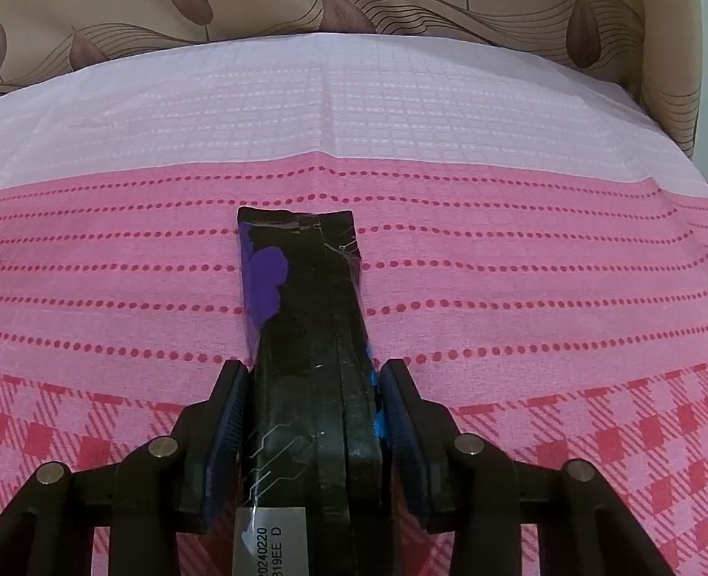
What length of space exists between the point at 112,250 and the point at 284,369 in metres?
0.111

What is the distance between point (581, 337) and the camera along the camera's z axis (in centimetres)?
14.1

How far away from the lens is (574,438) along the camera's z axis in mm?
116

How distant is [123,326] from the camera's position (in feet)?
0.434

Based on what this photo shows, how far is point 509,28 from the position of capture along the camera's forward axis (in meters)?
0.321

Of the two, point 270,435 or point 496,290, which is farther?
point 496,290

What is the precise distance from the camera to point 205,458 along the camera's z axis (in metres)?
0.070

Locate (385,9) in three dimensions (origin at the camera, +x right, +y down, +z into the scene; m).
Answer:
(0.037, -0.265, 0.306)

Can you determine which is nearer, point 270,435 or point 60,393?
point 270,435

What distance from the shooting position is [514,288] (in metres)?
0.154

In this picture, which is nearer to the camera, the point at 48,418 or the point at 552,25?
the point at 48,418

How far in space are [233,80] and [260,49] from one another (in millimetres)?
64

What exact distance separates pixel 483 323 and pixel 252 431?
93mm

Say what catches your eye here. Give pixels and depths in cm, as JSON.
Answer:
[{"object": "long black packet", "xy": [314, 350], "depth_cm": 11.2}]

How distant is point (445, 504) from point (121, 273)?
15.1cm

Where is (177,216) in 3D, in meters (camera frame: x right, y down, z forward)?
(-0.083, -0.034, 0.169)

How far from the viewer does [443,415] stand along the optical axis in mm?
89

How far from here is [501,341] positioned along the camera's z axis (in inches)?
5.47
